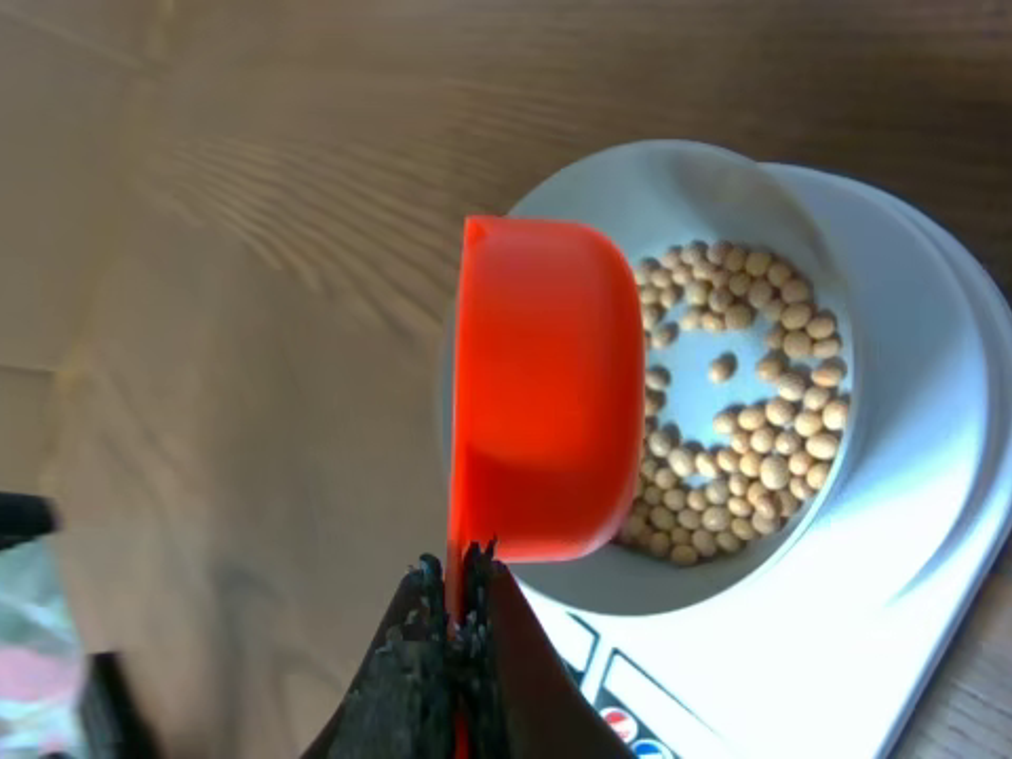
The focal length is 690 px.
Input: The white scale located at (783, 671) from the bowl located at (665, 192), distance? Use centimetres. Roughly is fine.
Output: 14 cm
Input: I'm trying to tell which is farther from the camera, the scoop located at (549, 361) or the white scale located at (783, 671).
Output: the white scale
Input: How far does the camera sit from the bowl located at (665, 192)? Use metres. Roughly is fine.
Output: 0.18 m
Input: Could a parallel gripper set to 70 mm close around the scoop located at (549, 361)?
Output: yes
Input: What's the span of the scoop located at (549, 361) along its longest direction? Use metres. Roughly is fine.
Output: 0.05 m
